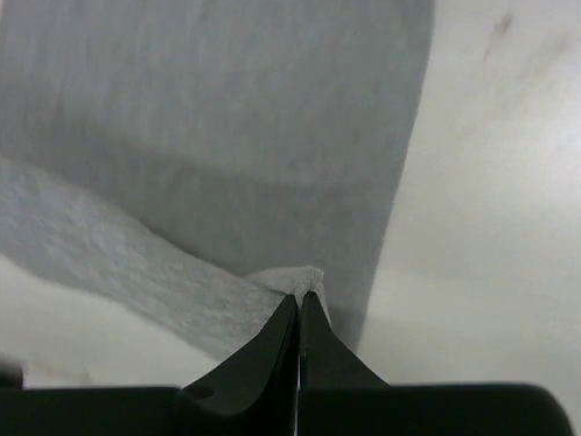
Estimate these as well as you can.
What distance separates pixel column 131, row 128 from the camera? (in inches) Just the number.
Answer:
14.8
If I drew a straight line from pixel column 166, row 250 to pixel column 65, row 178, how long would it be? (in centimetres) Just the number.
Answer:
13.1
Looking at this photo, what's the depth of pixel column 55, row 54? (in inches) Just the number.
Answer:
16.7
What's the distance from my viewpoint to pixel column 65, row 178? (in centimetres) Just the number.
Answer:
41.0
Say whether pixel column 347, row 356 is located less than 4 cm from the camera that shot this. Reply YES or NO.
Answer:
NO
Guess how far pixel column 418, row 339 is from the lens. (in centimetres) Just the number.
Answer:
26.1
